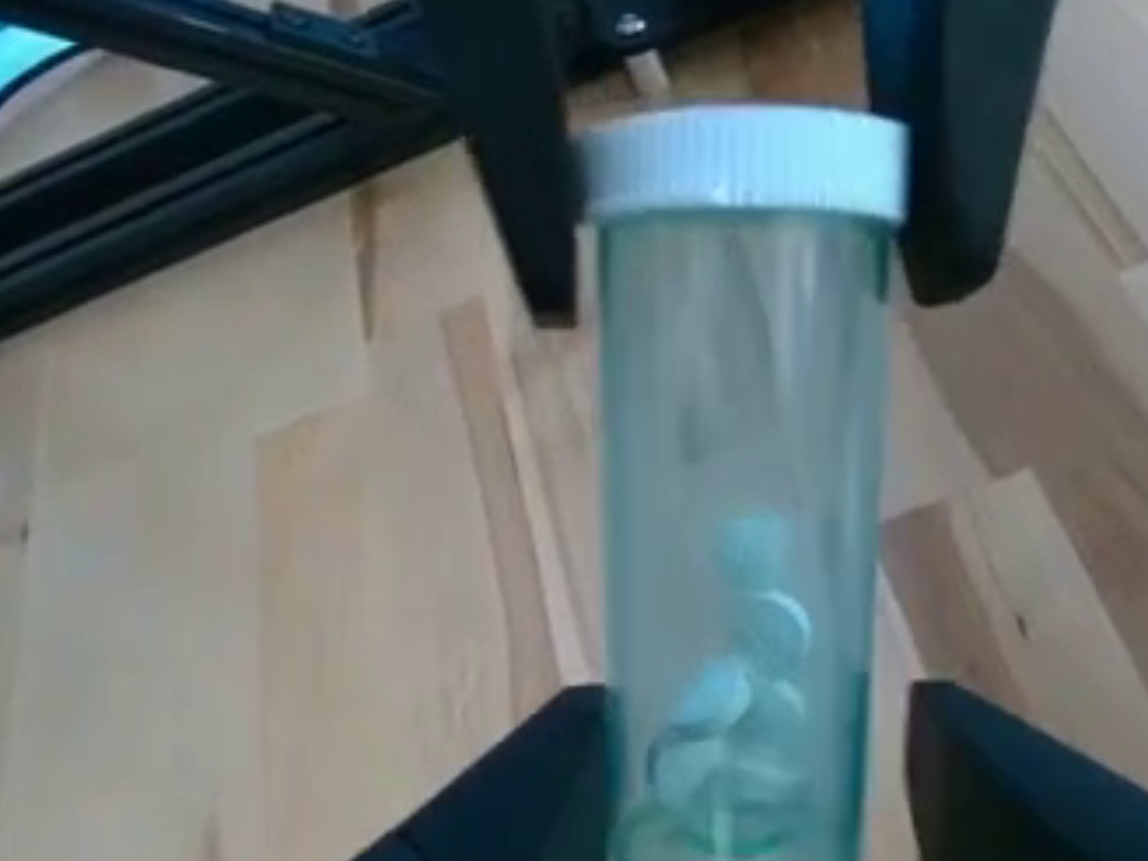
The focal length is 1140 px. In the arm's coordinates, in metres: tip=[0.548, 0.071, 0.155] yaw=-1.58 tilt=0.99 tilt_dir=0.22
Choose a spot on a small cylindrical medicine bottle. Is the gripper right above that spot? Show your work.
Small cylindrical medicine bottle: at (740, 533)
Going straight down, the gripper lands at: (777, 729)
Gap right in the image ≈ 0.003 m
Gap up in the image ≈ 0.006 m
Image right, in the arm's axes = (cos(yaw), sin(yaw)) = (cos(-1.58), sin(-1.58)) = (-0.009, -1.000)
Image up, in the arm's axes = (-sin(yaw), cos(yaw)) = (1.000, -0.009)
Move = gap right * image right + gap up * image up = 0.003 * (-0.009, -1.000) + 0.006 * (1.000, -0.009) = (0.006, -0.003) m
Target = tip + move = (0.548, 0.071) + (0.006, -0.003) = (0.554, 0.068) m
Length of the move = sqrt(0.006^2 + (-0.003)^2) = 0.007 m
Lined up (within 0.02 m)? 0.007 < 0.02, so yes
